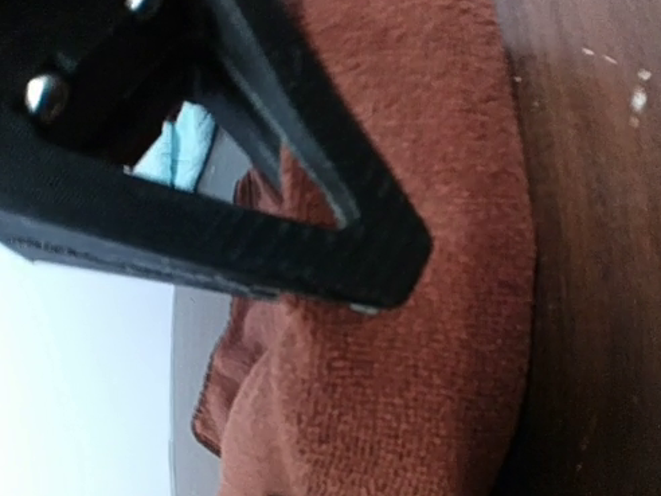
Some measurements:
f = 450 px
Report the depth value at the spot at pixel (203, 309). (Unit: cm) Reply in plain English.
Estimated at 34.4cm.
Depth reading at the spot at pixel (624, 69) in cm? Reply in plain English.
It's roughly 6.8cm from the lens.
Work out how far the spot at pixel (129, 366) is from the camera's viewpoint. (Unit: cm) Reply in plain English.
Approximately 46.2cm.
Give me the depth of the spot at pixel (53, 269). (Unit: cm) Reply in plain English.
About 44.1cm from the camera.
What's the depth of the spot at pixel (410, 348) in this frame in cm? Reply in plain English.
I'd estimate 6.9cm.
